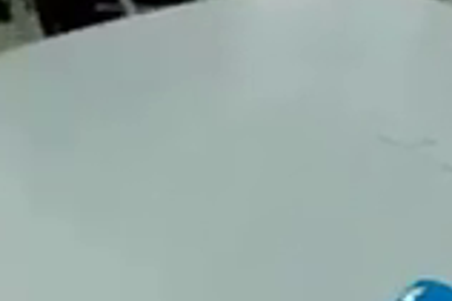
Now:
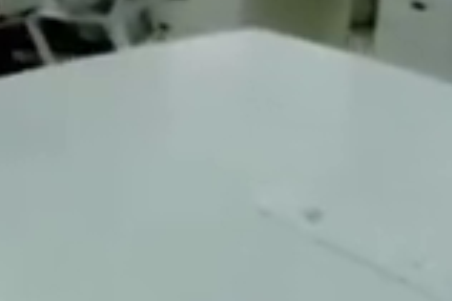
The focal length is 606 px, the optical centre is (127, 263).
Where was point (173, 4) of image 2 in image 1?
out of view
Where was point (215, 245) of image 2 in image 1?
[345, 167]
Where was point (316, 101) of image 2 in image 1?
[411, 44]
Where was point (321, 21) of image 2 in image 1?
out of view
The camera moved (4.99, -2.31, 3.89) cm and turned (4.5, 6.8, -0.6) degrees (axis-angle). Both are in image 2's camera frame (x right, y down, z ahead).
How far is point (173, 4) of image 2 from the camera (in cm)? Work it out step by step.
In image 1: out of view, so can't triangulate
Depth ≈ 317.5 cm
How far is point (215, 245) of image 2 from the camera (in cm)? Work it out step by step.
In image 1: (345, 167)
Lens distortion: too large to triangulate
Depth ≈ 40.2 cm
